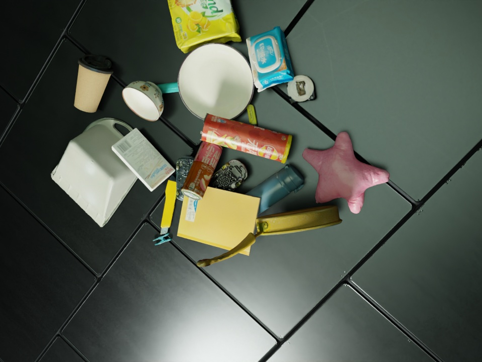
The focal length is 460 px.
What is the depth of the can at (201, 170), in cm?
115.4
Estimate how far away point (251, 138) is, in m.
1.082
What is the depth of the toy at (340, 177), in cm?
108.5
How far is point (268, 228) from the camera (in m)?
0.995
